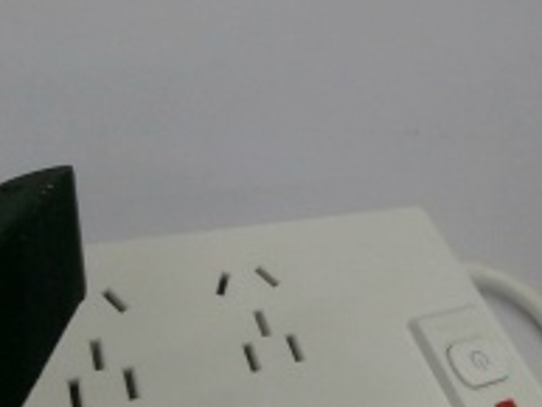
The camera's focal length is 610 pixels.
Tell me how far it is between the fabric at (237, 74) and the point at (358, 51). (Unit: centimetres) No fabric in view
